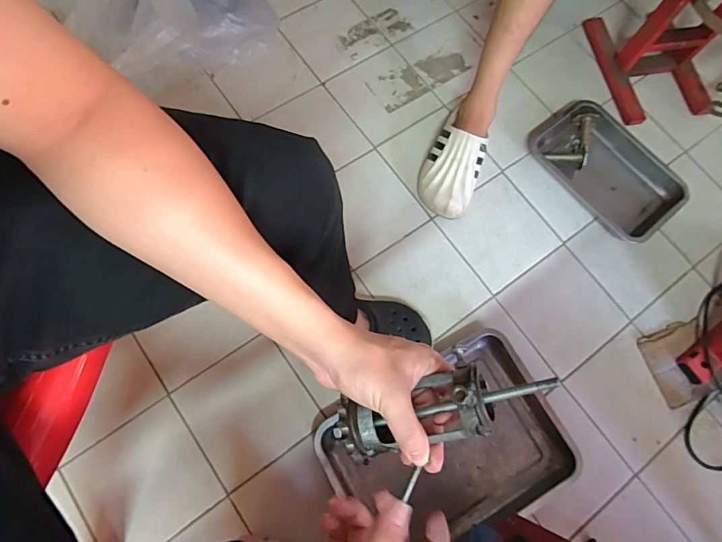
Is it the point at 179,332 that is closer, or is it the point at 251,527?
the point at 251,527

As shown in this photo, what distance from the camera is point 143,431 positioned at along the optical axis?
751 mm

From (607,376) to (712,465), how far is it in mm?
221

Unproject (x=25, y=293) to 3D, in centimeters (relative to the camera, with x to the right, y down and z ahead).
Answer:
(-24.8, 1.7, 32.8)

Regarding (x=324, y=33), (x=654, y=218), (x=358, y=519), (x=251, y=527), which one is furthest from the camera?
(x=324, y=33)

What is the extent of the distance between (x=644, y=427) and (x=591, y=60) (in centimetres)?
80.2

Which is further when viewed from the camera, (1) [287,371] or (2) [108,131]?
(1) [287,371]

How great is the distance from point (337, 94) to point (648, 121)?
680 millimetres

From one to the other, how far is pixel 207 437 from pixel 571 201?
32.69 inches

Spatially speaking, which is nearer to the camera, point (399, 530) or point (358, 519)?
point (399, 530)

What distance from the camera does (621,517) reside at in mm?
751

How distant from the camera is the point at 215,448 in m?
0.76

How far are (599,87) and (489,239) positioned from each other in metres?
0.46

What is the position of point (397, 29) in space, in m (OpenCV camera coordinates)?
(0.084, -0.562, 1.034)

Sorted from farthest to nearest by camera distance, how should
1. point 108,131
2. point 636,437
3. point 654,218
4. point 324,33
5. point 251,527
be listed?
1. point 324,33
2. point 654,218
3. point 636,437
4. point 251,527
5. point 108,131

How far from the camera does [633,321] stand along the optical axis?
84.9 centimetres

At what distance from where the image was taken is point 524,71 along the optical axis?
3.310 feet

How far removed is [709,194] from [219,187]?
103.2cm

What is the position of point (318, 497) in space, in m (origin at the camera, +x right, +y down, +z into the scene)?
(-0.069, 0.374, 0.733)

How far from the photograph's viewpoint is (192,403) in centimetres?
77.4

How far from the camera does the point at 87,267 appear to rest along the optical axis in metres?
0.33

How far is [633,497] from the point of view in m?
0.76

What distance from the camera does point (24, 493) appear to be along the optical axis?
1.099ft
